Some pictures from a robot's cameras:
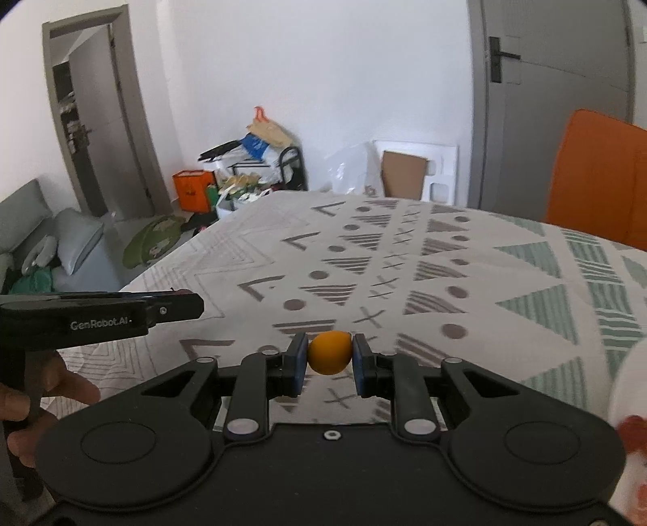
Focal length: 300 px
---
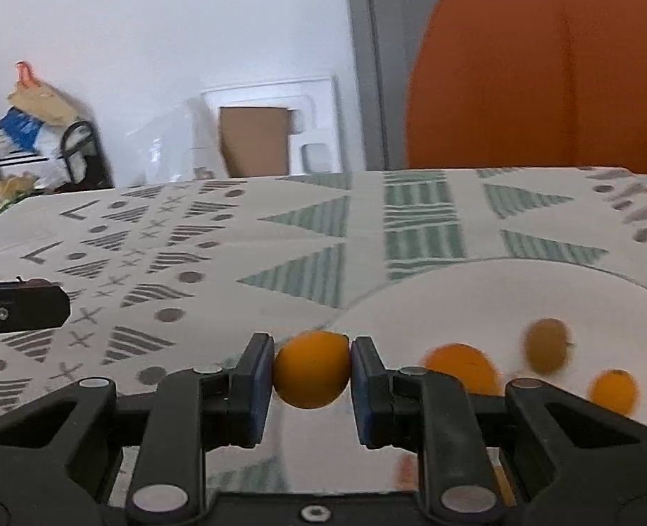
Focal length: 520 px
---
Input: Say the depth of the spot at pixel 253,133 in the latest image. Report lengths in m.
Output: About 1.681 m.
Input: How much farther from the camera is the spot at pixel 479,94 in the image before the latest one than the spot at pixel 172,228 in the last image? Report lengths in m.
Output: 0.682 m.
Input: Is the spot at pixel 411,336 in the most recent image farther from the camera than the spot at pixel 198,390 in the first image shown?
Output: Yep.
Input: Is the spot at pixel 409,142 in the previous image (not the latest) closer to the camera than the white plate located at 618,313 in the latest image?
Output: Nope.
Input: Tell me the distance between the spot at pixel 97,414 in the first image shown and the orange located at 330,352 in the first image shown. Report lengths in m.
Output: About 0.090 m.
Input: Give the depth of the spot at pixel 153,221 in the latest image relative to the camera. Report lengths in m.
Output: About 0.458 m.
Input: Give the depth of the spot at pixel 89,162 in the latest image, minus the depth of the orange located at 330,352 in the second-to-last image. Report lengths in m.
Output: 1.673 m.
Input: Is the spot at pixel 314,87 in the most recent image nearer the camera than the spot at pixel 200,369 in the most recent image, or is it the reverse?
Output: The spot at pixel 200,369 in the most recent image.
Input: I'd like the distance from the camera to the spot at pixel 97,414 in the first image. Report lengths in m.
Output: About 0.048 m.
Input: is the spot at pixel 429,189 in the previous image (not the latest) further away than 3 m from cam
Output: Nope.
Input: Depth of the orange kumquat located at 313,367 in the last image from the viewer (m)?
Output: About 0.123 m.
